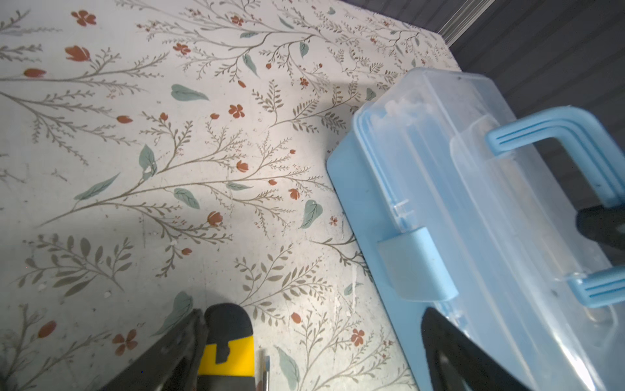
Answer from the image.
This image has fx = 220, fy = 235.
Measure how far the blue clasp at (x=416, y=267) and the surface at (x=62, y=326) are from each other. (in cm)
about 22.4cm
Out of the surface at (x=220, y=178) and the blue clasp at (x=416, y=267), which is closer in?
the blue clasp at (x=416, y=267)
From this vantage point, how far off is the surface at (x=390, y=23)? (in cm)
about 47.8cm
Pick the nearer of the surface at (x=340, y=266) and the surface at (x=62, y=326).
the surface at (x=62, y=326)
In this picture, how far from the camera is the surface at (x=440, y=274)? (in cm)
about 14.8cm
